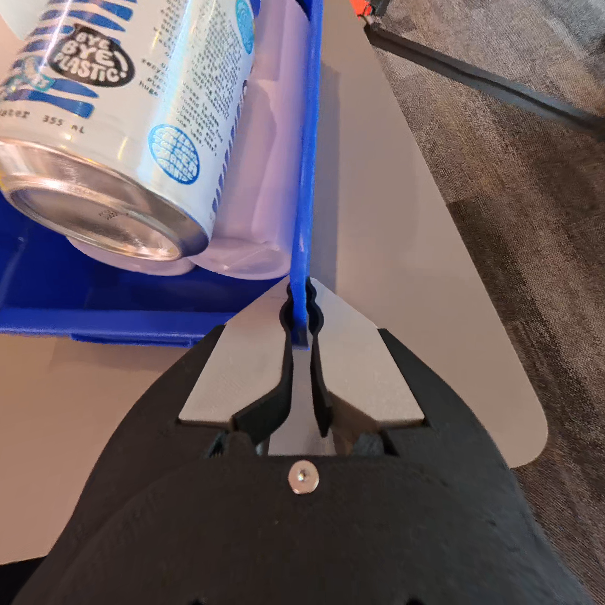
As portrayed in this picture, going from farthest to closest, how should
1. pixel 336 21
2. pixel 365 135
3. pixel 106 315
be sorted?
1. pixel 336 21
2. pixel 365 135
3. pixel 106 315

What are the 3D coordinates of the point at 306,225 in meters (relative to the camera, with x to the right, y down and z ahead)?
(0.002, -0.032, 0.106)

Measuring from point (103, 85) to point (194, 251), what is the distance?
0.194 feet

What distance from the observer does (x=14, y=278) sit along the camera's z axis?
16.7 cm

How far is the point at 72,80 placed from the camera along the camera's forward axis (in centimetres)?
7.8

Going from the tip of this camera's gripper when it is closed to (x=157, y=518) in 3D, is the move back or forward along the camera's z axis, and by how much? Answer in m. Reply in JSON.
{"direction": "back", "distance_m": 0.108}

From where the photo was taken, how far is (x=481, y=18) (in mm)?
1238

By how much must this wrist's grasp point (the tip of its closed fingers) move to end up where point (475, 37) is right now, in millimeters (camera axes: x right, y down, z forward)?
(823, -1249, 1058)

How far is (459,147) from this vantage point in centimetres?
105.9

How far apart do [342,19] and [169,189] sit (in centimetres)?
31.3

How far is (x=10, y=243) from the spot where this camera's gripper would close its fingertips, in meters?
0.192

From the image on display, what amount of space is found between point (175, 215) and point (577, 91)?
1728mm

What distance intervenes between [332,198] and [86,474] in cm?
26.6

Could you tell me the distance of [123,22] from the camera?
0.284 ft

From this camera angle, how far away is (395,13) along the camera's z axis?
1342mm

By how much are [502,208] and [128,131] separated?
48.49 inches

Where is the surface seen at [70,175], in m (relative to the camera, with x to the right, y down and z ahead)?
(-0.074, -0.041, 0.081)

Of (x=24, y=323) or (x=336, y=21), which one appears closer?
(x=24, y=323)

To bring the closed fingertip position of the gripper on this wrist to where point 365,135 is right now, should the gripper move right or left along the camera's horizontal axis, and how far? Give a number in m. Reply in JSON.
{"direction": "right", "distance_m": 0.054}

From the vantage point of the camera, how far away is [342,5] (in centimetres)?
26.4

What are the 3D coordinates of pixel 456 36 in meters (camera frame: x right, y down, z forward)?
(0.748, -1.289, 1.231)

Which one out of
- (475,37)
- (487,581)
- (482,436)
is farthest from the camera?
(475,37)

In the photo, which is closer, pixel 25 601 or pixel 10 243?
pixel 25 601

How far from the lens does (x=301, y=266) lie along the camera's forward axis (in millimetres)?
104

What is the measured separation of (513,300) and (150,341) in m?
1.076

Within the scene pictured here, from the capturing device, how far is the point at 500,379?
0.151m

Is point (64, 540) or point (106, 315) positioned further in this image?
point (106, 315)
